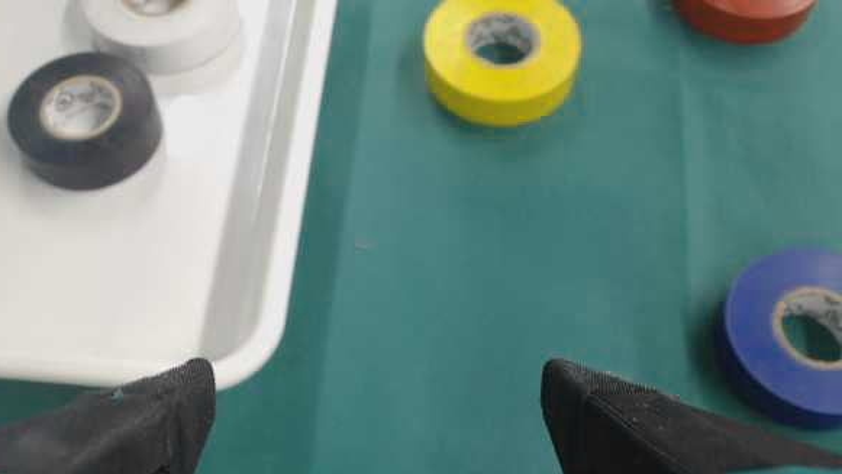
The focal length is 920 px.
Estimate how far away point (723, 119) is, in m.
0.440
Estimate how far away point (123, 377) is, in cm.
34.3
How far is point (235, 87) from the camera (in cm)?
45.3
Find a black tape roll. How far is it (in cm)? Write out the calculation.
Position in the image: (83, 116)
Endpoints: (19, 148), (152, 94)
Size in pixels = sqrt((152 - 19)**2 + (148 - 94)**2) = 144 px
True size ~ 6.4 cm
Depth = focal length * true size / size in pixels = 920 * 6.4 / 144 = 40.9 cm
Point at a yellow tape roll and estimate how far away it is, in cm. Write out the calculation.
Position in the image: (489, 93)
Endpoints: (426, 63), (578, 63)
Size in pixels = 578 - 426 = 152 px
True size ~ 7.2 cm
Depth = focal length * true size / size in pixels = 920 * 7.2 / 152 = 43.6 cm
